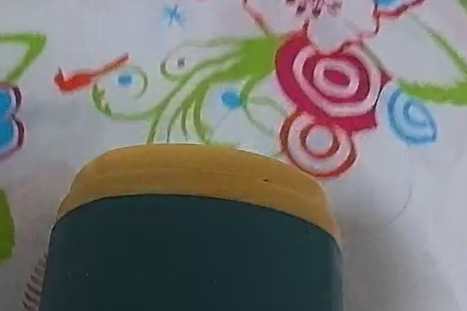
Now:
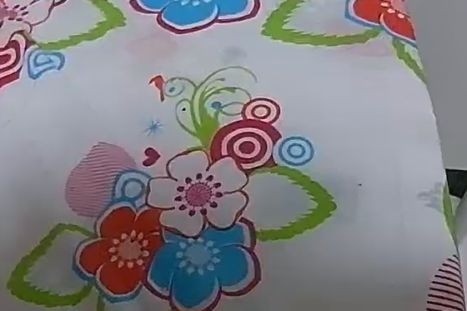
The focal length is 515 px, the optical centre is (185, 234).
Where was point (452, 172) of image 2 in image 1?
out of view
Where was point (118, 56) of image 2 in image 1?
out of view
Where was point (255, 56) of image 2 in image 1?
out of view
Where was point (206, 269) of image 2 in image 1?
out of view
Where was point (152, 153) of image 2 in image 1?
out of view
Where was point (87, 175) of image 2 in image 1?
out of view
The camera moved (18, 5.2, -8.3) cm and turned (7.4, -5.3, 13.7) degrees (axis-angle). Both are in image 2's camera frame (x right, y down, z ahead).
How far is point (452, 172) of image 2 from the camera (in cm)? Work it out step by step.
Match in image 1: out of view, so can't triangulate
Depth by eye ≈ 94.1 cm
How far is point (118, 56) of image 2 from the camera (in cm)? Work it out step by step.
Match in image 1: out of view, so can't triangulate
Depth by eye ≈ 26.9 cm
